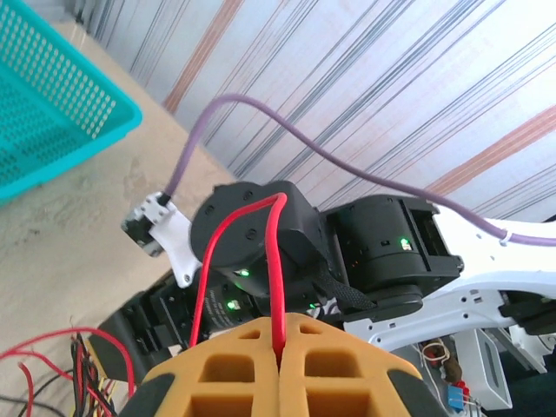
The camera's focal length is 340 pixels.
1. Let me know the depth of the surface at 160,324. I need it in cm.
25.2 cm.
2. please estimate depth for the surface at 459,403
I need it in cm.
77.0 cm.
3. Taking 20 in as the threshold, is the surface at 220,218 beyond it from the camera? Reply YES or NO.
NO.
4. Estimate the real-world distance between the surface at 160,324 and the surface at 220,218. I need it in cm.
10.8 cm.
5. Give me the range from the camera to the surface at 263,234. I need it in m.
0.185 m.
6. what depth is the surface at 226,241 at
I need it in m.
0.193 m.
